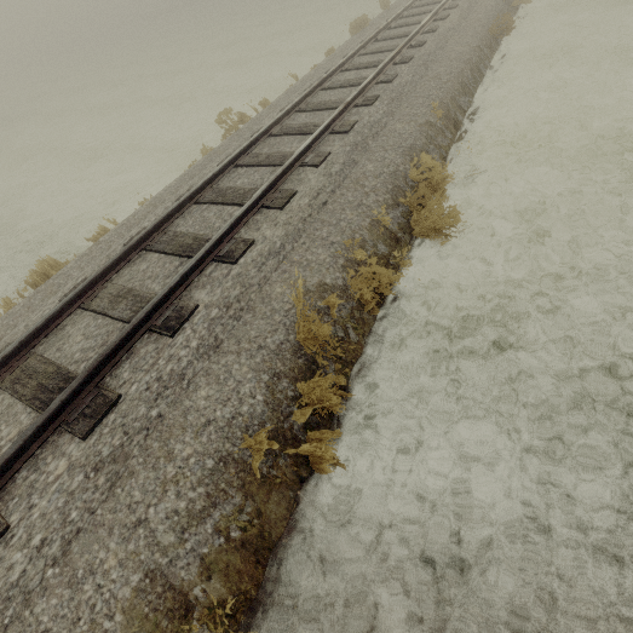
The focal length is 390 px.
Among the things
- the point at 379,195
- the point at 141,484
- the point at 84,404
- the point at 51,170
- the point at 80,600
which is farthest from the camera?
the point at 51,170

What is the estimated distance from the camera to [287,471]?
3.88m

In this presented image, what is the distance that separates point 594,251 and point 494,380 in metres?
2.79

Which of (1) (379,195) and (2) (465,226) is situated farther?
(2) (465,226)

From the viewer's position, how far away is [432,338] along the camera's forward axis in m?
5.14

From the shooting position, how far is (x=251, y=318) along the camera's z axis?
485 centimetres

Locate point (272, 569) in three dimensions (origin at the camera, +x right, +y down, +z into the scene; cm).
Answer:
(-39, 219, 352)

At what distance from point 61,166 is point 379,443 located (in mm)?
16387

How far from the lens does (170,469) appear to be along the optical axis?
3.67 metres

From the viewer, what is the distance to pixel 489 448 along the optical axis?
4041 mm

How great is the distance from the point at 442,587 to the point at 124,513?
2.75 m

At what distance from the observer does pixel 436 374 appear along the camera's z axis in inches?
187

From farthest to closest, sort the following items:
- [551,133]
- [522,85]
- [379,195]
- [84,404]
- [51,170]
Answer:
[51,170]
[522,85]
[551,133]
[379,195]
[84,404]

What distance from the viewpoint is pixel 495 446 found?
4045 mm

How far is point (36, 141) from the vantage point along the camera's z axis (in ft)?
59.6

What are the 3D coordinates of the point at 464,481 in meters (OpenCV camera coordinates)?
(1.38, 1.54, 3.87)

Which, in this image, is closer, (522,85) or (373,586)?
(373,586)

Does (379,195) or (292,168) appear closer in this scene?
(379,195)

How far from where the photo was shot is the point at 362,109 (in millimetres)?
8524

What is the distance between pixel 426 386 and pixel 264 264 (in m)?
2.65

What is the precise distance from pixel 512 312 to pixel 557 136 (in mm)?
5513
